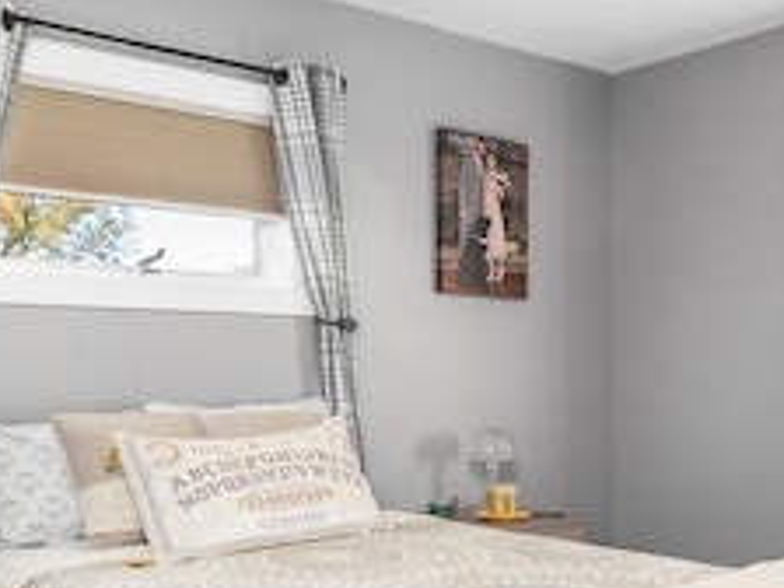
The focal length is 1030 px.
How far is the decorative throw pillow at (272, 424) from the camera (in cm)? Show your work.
Endpoints: (200, 425), (326, 418)
Actual span ≈ 37.6 cm
Span in pixels = √((326 − 200)² + (425 − 418)²) = 126 px
Distance from the camera = focal length × actual span ÷ span in pixels = 1030 × 37.6 ÷ 126 = 307.4 cm
